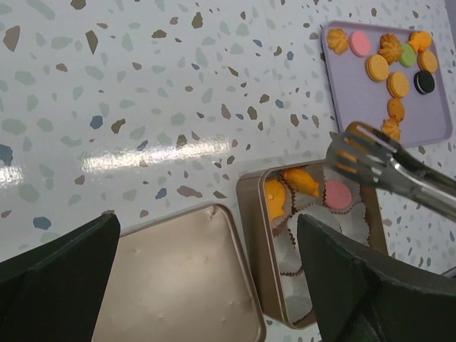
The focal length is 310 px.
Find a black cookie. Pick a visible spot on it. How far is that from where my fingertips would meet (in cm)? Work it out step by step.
Where the fingertips would meet: pixel (206, 219), depth: about 14.8 cm
Black cookie: pixel (423, 79), depth: about 58.1 cm
Forward = object depth - fingertip depth = 58.1 - 14.8 = 43.3 cm
Right of the fingertips: about 38.8 cm
Down from the fingertips: about -19.4 cm
Straight-line distance = sqrt(forward^2 + right^2 + down^2) = sqrt(43.3^2 + 38.8^2 + (-19.4)^2) = 61.3 cm
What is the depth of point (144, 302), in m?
0.324
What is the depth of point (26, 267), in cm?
8.2
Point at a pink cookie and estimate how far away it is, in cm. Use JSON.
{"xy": [359, 43], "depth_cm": 51.9}
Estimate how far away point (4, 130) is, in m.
0.289
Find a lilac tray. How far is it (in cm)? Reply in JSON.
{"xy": [359, 98], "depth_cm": 51.0}
